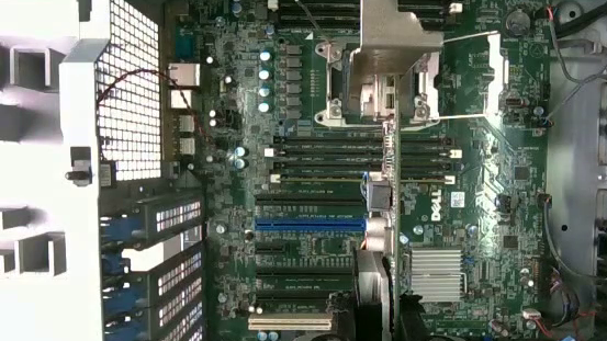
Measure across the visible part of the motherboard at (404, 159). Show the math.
Actual size ~ 30.0 cm
Edges: (181, 163), (544, 158)
Apparent size = sqrt((544 - 181)**2 + (163 - 158)**2) = 363 px
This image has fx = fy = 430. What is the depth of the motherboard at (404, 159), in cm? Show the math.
Distance = focal length * actual size / apparent size = 430 * 30.0 / 363 = 35.5 cm
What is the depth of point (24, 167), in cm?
36.8
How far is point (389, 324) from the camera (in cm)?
13.6
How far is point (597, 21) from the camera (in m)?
0.372
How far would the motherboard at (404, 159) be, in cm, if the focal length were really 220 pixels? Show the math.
Distance = focal length * actual size / apparent size = 220 * 30.0 / 363 = 18.2 cm
